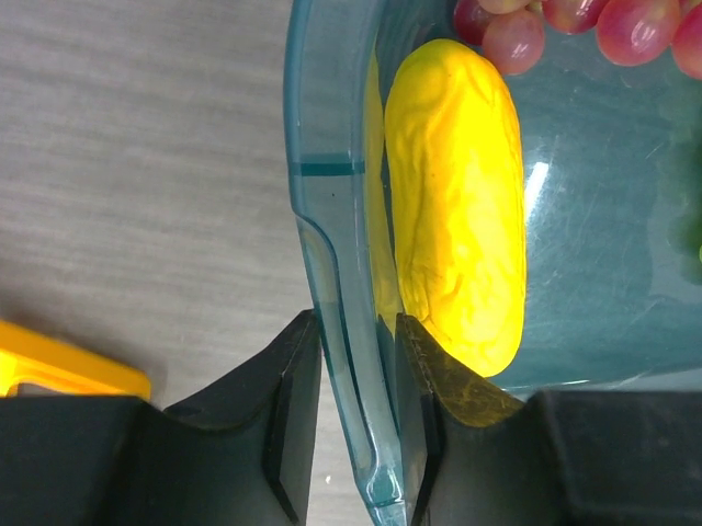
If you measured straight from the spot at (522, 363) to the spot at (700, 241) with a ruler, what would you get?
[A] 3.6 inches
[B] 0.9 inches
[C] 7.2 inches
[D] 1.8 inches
[A] 3.6 inches
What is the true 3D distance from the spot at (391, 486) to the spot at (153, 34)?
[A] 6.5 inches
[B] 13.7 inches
[A] 6.5 inches
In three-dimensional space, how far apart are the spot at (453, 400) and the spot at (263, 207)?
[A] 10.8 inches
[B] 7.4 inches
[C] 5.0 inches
[C] 5.0 inches
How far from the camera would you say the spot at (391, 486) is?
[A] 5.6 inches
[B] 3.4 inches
[A] 5.6 inches
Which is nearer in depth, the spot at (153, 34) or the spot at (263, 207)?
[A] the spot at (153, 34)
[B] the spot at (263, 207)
[A] the spot at (153, 34)
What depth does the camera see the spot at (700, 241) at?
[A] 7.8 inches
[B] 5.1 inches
[A] 7.8 inches
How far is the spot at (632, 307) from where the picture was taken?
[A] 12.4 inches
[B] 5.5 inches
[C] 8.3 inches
[C] 8.3 inches
